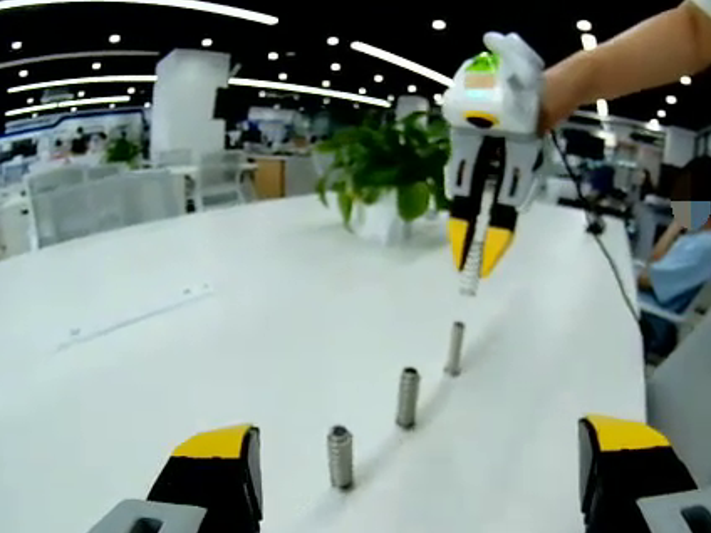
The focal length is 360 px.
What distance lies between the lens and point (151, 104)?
15.703 feet

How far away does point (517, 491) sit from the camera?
0.652 ft

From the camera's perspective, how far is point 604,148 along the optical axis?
4.140m

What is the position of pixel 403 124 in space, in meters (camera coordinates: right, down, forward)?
(0.096, -0.307, 0.723)

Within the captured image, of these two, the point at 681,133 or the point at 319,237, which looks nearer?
the point at 319,237

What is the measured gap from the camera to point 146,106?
5.088m

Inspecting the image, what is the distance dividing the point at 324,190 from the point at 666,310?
1114 mm

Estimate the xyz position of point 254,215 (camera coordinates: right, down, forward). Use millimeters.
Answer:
(-313, -153, 1052)

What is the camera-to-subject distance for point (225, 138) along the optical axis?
552.3cm

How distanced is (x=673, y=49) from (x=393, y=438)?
1.468 ft

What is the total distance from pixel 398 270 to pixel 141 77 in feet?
21.778

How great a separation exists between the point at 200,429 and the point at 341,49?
5962mm

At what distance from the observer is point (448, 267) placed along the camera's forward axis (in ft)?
2.160

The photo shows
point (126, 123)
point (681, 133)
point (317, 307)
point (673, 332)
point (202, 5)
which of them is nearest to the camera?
point (317, 307)

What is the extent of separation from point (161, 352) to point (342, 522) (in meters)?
0.279

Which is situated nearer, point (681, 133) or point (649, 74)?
point (649, 74)

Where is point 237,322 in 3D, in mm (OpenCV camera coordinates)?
(-153, 71, 436)

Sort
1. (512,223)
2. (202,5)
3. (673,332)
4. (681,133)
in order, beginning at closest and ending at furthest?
1. (512,223)
2. (673,332)
3. (202,5)
4. (681,133)

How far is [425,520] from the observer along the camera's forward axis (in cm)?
18.6

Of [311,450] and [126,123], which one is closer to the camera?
[311,450]

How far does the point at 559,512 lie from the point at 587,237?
103.7 cm

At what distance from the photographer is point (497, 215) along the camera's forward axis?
284mm

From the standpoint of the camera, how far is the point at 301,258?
67.4 cm
